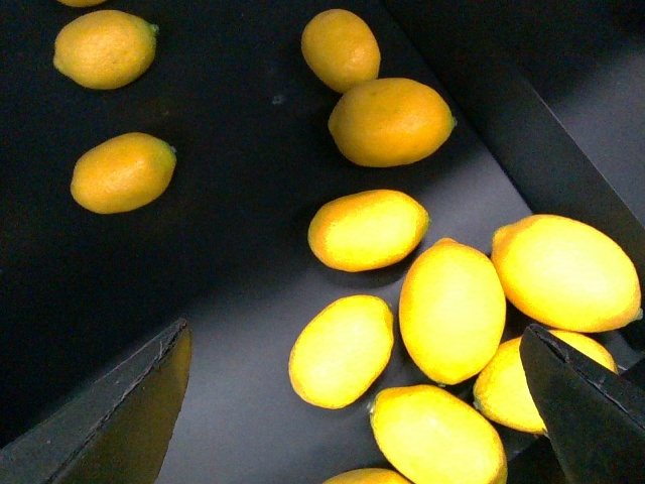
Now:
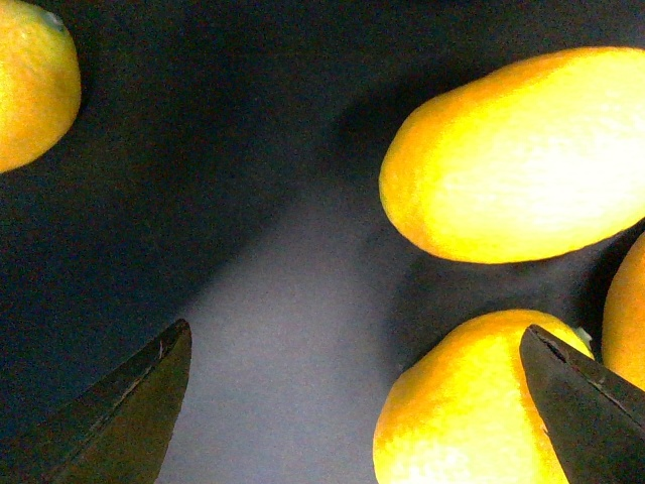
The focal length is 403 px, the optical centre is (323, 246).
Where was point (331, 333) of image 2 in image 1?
[275, 320]
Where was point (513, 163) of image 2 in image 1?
[356, 225]
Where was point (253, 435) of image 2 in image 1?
[216, 380]
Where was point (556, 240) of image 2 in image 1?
[372, 257]
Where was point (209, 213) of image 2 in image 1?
[221, 251]
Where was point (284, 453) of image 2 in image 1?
[233, 391]
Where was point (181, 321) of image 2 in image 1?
on the gripper
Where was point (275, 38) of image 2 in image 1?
[274, 177]
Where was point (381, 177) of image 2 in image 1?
[310, 233]
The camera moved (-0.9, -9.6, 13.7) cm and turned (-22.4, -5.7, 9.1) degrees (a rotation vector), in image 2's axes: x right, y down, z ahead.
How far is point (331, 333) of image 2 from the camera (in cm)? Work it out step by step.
Same point in image 1: (275, 320)
Lens distortion: small
Corrected for the turn = (275, 320) rotated by (22.4, 5.7, -9.1) degrees = (315, 164)
Disparity in y = 164 − 333 = -169 px
Pixels from centre = 164 − 246 = -82 px
Depth = (focal length × move down − pixels from centre × move ahead) ÷ disparity = (403 × (-9.6) − (-82) × 13.7) ÷ (-169) = (-3868.8 − (-1123.4)) ÷ (-169) = -2745.4 ÷ (-169) = 16.2 cm
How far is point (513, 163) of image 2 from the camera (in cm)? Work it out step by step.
Same point in image 1: (356, 225)
Lens distortion: small
Corrected for the turn = (356, 225) rotated by (22.4, 5.7, -9.1) degrees = (385, 44)
Disparity in x = 385 − 513 = -128 px
Pixels from centre = 385 − 323 = 62 px
Depth = (focal length × move right − pixels from centre × move ahead) ÷ disparity = (403 × (-0.9) − 62 × 13.7) ÷ (-128) = (-362.7 − 849.4) ÷ (-128) = -1212.1 ÷ (-128) = 9.5 cm
